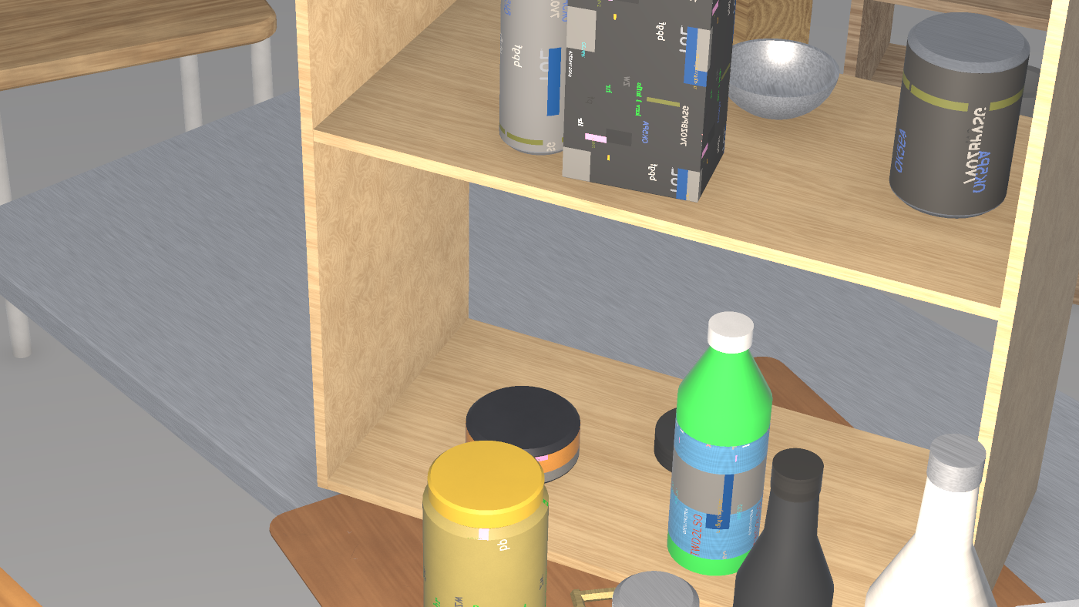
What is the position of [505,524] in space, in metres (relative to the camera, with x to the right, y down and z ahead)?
(-0.021, 0.140, 1.396)

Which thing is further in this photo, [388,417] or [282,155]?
[282,155]

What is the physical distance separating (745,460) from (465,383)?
309 mm

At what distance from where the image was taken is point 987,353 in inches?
70.44

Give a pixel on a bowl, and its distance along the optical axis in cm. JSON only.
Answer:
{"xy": [780, 77], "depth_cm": 150.9}

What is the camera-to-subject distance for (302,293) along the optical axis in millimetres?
1839

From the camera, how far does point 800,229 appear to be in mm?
1364

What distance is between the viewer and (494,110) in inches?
58.22

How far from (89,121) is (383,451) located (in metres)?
2.195

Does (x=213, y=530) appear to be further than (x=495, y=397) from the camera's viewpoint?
Yes

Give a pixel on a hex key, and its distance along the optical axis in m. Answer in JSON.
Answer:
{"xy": [590, 595], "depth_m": 1.527}

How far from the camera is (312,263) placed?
1.515m

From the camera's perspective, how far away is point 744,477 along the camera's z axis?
4.913 feet

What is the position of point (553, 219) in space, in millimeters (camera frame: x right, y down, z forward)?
(13, -74, 1943)

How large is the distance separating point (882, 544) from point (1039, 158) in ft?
1.392

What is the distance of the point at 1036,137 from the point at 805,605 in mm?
311

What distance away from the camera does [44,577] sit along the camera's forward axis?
9.079 feet

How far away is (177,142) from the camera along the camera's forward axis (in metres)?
2.037

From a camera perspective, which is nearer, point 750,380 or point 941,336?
point 750,380
